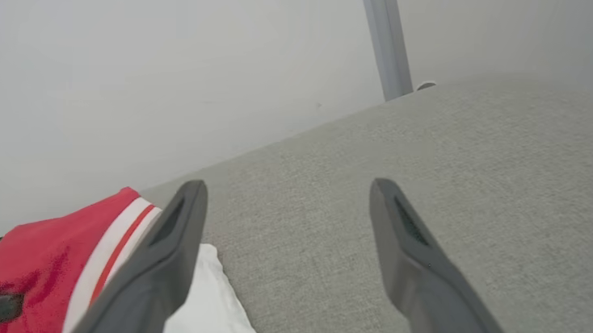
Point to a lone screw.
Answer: Not in frame
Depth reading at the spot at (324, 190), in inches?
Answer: ~13.0 inches
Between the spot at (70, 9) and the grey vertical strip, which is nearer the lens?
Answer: The spot at (70, 9)
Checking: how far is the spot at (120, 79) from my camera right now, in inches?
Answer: ~20.6 inches
